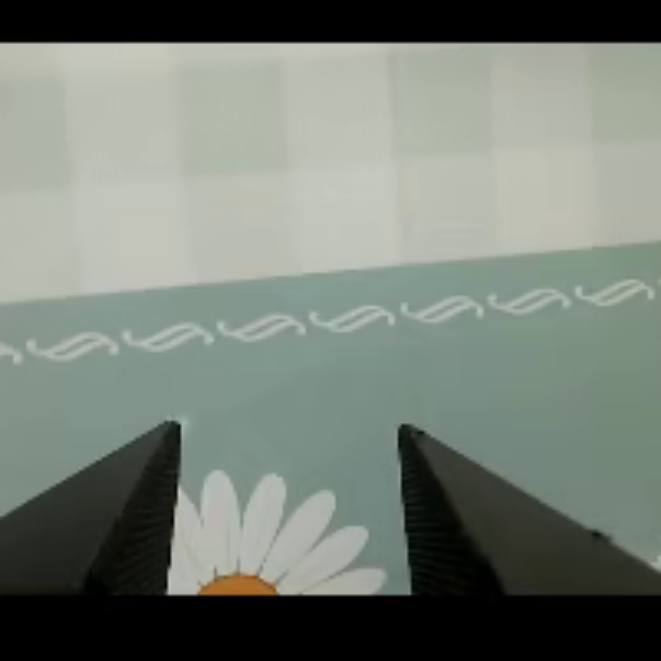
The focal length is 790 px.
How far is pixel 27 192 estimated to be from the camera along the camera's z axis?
276 mm

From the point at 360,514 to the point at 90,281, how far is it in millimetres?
134

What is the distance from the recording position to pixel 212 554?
11.68 inches

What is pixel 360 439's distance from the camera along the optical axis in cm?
30.1

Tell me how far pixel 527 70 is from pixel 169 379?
174 mm

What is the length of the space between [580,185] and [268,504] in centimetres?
16.9

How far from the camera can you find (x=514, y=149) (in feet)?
0.972

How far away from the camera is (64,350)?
28.3cm

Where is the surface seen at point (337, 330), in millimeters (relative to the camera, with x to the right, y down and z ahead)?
(2, 0, 296)

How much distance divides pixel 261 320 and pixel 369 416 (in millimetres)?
55

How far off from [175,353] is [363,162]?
0.098m

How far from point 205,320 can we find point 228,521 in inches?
3.01

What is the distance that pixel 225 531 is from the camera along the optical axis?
0.297 m

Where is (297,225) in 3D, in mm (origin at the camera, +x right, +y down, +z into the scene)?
(-12, -39, 289)

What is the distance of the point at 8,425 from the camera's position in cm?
28.3

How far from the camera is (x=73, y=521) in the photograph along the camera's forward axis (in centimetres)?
8.3

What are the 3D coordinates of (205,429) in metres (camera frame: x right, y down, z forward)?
(-0.046, 0.037, 0.292)

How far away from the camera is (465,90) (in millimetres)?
291
